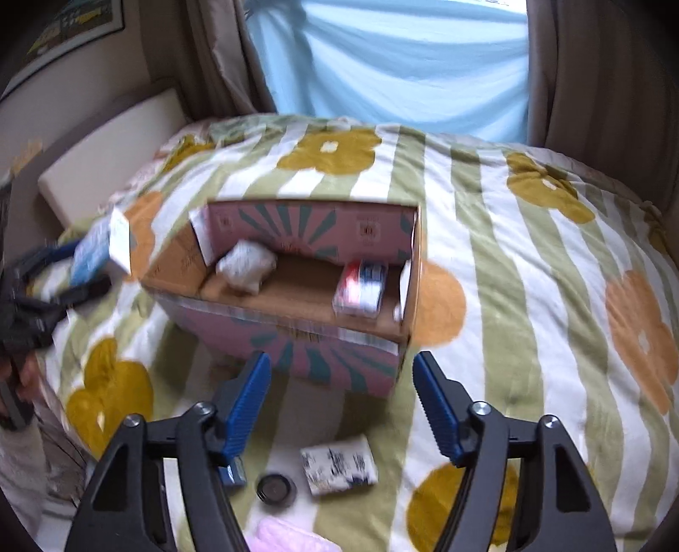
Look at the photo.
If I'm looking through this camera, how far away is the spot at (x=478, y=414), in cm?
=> Close to 6.7 centimetres.
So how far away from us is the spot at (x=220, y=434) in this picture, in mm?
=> Depth: 64 millimetres.
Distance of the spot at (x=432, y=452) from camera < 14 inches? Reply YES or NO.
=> YES
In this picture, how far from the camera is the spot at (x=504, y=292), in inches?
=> It's roughly 11.2 inches from the lens.
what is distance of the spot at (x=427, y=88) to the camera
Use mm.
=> Somewhere near 720 millimetres.
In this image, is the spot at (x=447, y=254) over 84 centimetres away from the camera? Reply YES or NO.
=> NO
